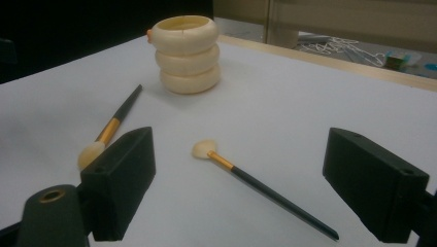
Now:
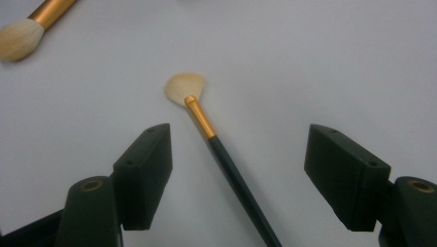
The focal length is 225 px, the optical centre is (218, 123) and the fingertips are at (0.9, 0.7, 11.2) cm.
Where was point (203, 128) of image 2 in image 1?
[224, 164]
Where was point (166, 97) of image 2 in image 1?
[194, 157]
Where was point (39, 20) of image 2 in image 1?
[101, 140]
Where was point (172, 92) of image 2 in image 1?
[197, 152]
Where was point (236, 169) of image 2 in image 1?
[258, 181]
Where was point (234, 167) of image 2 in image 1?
[256, 180]
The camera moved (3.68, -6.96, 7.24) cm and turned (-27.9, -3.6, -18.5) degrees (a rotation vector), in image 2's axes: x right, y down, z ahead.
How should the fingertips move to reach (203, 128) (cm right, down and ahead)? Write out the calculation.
Match in image 1: (224, 164)
Lens distortion: small
Without the rotation = (224, 164) rotated by (27.9, 3.6, 18.5) degrees = (243, 56)
Shift in y = 56 - 128 = -72 px
Pixels from centre = 56 - 123 = -67 px
Depth = (focal length · move down - pixels from centre · move ahead) / shift = (225 · (-6.96) - (-67) · 7.24) / (-72) = (-1566 - (-485.08)) / (-72) = -1080.92 / (-72) = 15.0 cm
Right of the camera = (x - centre x) · depth / focal length = (203 - 218) · 15.0 / 225 = -1.0 cm
Down from the camera = (y - centre y) · depth / focal length = (128 - 123) · 15.0 / 225 = 0.3 cm
Offset = (right, down, depth) - fingertips = (-1.0, 0.3, 15.0) - (0.9, 0.7, 11.2) = (-1.9, -0.4, 3.8) cm
Is that point where the fingertips would close? no
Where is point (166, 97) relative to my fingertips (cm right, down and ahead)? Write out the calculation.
Match in image 1: (194, 157)
Lens distortion: small
Without the rotation = (194, 157) rotated by (27.9, 3.6, 18.5) degrees = (216, 38)
Shift in y = 38 - 97 = -59 px
Pixels from centre = 38 - 123 = -85 px
Depth = (focal length · move down - pixels from centre · move ahead) / shift = (225 · (-6.96) - (-85) · 7.24) / (-59) = (-1566 - (-615.4)) / (-59) = -950.6 / (-59) = 16.1 cm
Right of the camera = (x - centre x) · depth / focal length = (166 - 218) · 16.1 / 225 = -3.7 cm
Down from the camera = (y - centre y) · depth / focal length = (97 - 123) · 16.1 / 225 = -1.9 cm
Offset = (right, down, depth) - fingertips = (-3.7, -1.9, 16.1) - (0.9, 0.7, 11.2) = (-4.6, -2.6, 4.9) cm
Is that point where the fingertips would close? no
